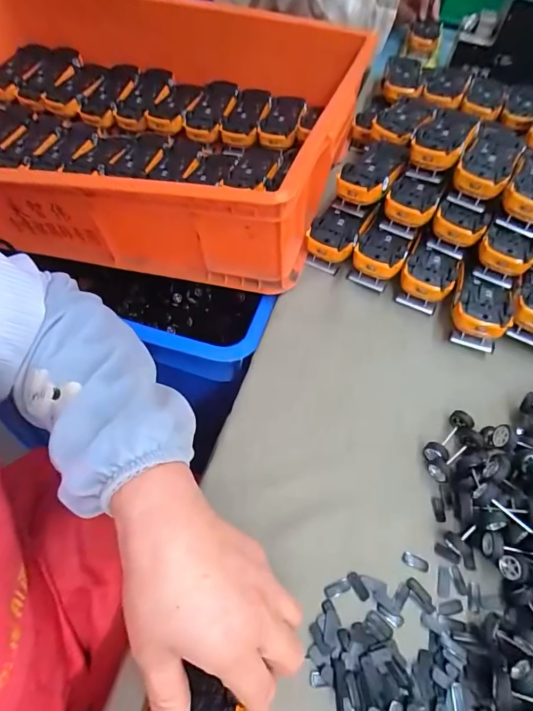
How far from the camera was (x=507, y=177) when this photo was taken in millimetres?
425

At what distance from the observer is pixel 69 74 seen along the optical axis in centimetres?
62.5

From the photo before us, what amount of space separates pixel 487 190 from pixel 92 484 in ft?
1.471

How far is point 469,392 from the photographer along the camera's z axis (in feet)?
1.314

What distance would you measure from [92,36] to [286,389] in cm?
63.1

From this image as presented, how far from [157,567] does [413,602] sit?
19.3 centimetres

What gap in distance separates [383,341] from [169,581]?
1.003 ft

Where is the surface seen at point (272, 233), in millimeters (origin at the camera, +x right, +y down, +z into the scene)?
(6, -113, 391)

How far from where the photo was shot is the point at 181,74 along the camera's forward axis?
2.191ft

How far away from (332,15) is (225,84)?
197 millimetres

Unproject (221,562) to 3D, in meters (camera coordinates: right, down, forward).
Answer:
(-0.025, 0.113, 0.231)

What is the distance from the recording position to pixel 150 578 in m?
0.217

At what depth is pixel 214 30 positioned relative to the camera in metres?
0.581

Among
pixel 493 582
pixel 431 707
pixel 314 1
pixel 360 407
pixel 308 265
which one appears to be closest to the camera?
pixel 431 707

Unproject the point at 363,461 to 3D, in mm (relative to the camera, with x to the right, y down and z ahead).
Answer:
(82, 90, 359)

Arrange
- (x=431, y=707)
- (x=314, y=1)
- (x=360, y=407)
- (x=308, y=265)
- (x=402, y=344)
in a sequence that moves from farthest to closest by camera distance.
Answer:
(x=314, y=1)
(x=308, y=265)
(x=402, y=344)
(x=360, y=407)
(x=431, y=707)

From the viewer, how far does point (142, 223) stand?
42.7 centimetres

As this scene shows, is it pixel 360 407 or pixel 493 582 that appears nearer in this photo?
pixel 493 582

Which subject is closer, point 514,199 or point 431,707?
point 431,707

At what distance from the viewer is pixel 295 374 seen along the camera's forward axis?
0.408 metres

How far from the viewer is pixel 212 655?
0.216 meters

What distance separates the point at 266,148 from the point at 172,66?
0.779 ft

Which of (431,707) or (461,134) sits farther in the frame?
(461,134)
